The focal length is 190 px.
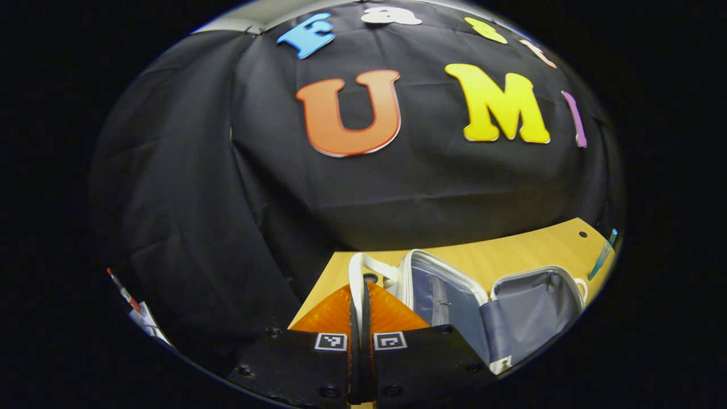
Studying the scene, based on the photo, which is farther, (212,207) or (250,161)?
(250,161)

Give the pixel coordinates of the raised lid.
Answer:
[431,289]

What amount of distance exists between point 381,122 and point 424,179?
202 millimetres

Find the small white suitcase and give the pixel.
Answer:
[511, 318]

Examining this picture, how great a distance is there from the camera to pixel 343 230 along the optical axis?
0.53m

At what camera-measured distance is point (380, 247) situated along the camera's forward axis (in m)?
0.53

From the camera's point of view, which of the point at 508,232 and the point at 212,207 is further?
the point at 508,232

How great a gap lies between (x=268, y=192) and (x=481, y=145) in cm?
62.1

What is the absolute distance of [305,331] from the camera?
0.06 meters

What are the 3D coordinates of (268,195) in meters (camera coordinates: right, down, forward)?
(-0.282, -0.039, 0.490)

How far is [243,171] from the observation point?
44.8 centimetres

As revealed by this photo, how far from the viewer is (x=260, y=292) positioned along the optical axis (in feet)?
1.45

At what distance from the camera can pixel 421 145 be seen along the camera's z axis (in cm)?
41.7

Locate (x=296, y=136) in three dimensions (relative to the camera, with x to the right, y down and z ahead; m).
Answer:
(-0.191, -0.229, 0.458)

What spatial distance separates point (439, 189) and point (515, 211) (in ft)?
0.94

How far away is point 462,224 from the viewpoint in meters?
0.46

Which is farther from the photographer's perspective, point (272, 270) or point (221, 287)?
point (272, 270)

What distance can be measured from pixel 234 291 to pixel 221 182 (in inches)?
14.32

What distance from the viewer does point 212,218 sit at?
0.36 meters

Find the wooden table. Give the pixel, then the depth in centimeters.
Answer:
(511, 250), 37.9 centimeters
